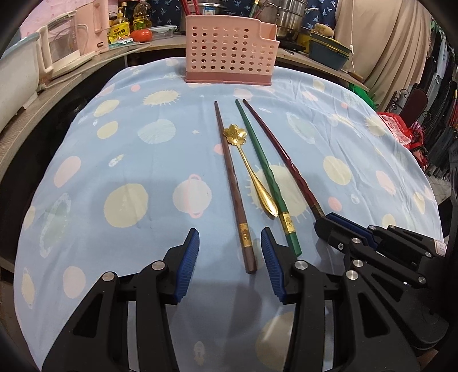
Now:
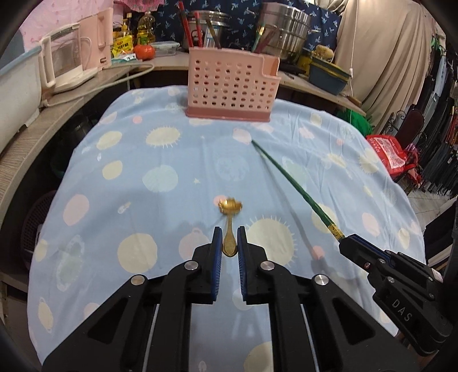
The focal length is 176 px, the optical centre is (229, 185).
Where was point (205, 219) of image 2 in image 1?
[203, 165]
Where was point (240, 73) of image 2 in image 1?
[238, 36]
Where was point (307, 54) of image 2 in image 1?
[306, 32]
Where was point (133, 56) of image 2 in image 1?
[130, 40]
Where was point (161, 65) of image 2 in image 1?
[159, 45]
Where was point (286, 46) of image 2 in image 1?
[285, 24]
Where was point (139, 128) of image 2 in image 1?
[137, 94]
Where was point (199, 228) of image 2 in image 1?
[197, 175]
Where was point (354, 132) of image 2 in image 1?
[359, 100]
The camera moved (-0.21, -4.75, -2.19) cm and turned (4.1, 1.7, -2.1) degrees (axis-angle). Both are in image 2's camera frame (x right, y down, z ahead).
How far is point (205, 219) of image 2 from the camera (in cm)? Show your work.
In image 1: (203, 165)
Lens distortion: small
Corrected for the turn = (203, 165) rotated by (-4.1, -1.7, 2.1) degrees = (198, 177)
Parallax in y = 177 - 219 = -42 px
Pixels from centre = 177 - 185 = -8 px
Depth = (focal length * move down - pixels from centre * move ahead) / parallax = (176 * (-4.75) - (-8) * (-2.19)) / (-42) = (-836 - 17.52) / (-42) = -853.52 / (-42) = 20.3 cm
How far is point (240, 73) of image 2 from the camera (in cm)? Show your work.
In image 1: (238, 36)
Lens distortion: too large to triangulate
Estimated depth: about 28.1 cm
